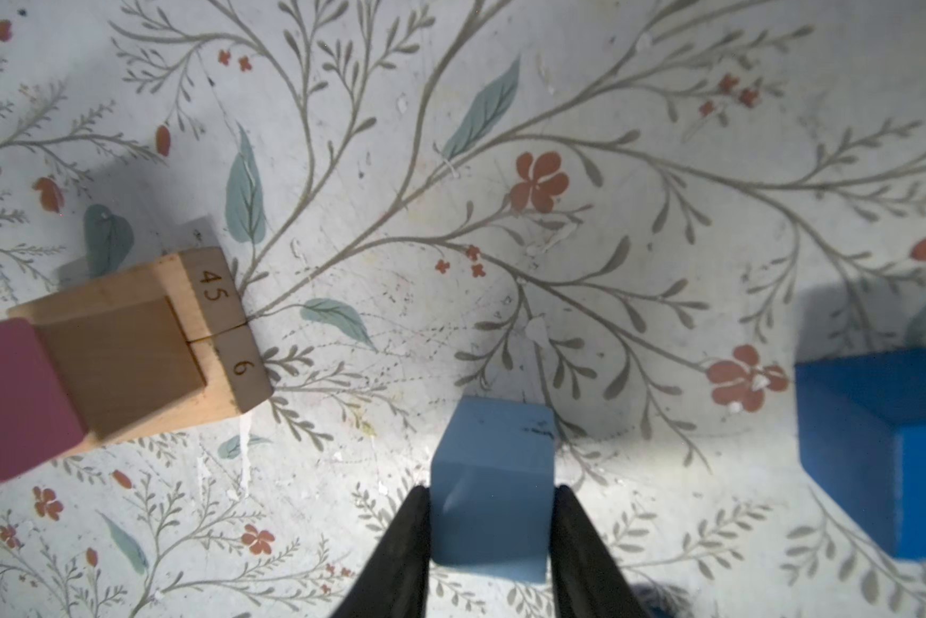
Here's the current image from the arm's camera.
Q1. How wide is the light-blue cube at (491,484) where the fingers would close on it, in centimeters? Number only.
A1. 2.9

